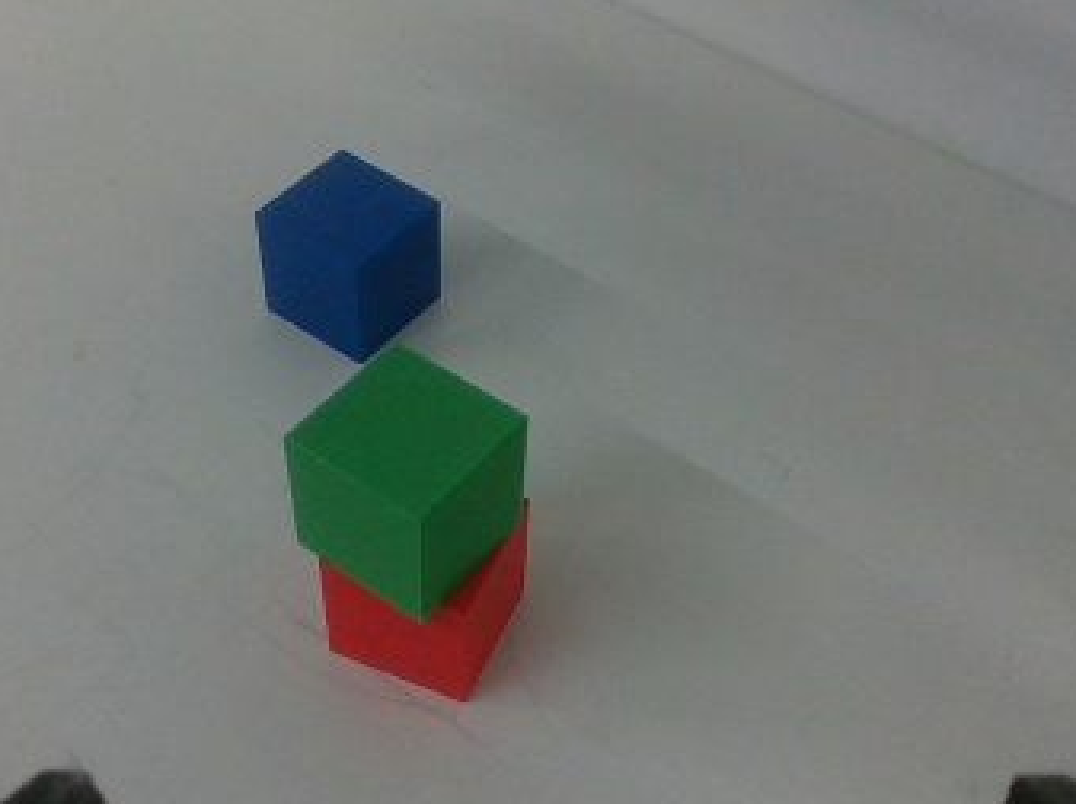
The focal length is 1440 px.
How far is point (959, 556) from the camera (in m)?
0.518
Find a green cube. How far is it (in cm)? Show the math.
Location: (407, 451)
Edge pixels: (341, 570), (465, 384)
Size in pixels = √((465 − 341)² + (570 − 384)²) = 224 px
Actual size ≈ 6.8 cm
Depth = focal length × actual size / size in pixels = 1440 × 6.8 / 224 = 43.7 cm
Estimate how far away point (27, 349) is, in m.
0.562
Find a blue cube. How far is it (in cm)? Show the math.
Location: (349, 228)
Edge pixels: (267, 204), (432, 302)
Size in pixels = √((432 − 267)² + (302 − 204)²) = 192 px
Actual size ≈ 7.5 cm
Depth = focal length × actual size / size in pixels = 1440 × 7.5 / 192 = 56.2 cm
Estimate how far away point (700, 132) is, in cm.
65.3
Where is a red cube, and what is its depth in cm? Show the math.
Location: (429, 649)
Edge pixels: (334, 648), (521, 593)
Size in pixels = √((521 − 334)² + (648 − 593)²) = 195 px
Actual size ≈ 6.5 cm
Depth = focal length × actual size / size in pixels = 1440 × 6.5 / 195 = 48.0 cm
